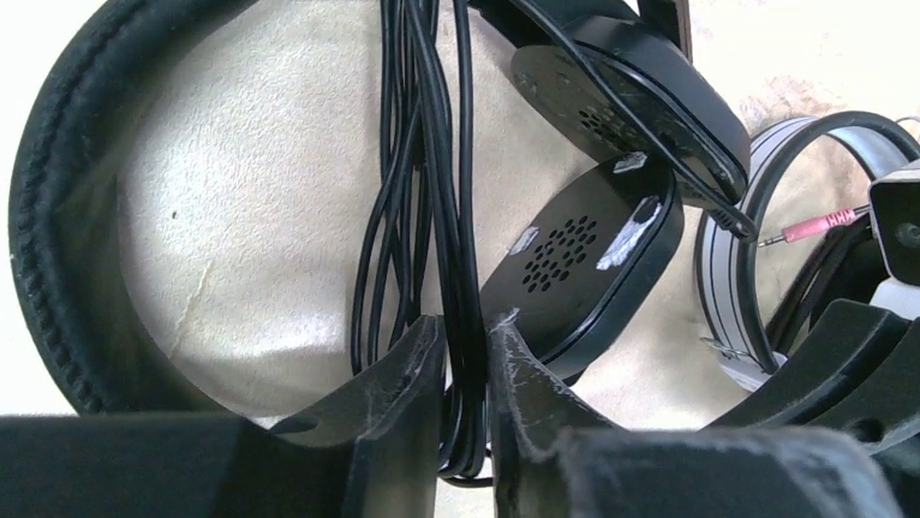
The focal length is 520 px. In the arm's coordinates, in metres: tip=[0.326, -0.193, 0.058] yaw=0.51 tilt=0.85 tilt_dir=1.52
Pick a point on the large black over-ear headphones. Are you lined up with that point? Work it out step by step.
Large black over-ear headphones: at (113, 373)
Spot straight below the gripper: (414, 296)
Gap right in the image: about -0.086 m
Gap up in the image: about -0.007 m
Image right, in the arm's axes = (cos(yaw), sin(yaw)) = (cos(0.51), sin(0.51)) = (0.873, 0.488)
Image up, in the arm's axes = (-sin(yaw), cos(yaw)) = (-0.488, 0.873)
Move = gap right * image right + gap up * image up = -0.086 * (0.873, 0.488) + (-0.007) * (-0.488, 0.873) = (-0.072, -0.048) m
Target = tip + move = (0.326, -0.193) + (-0.072, -0.048) = (0.254, -0.241) m
Distance to move = sqrt((-0.072)^2 + (-0.048)^2) = 0.087 m
Lined up (within 0.02 m)? 0.087 >= 0.02, so no
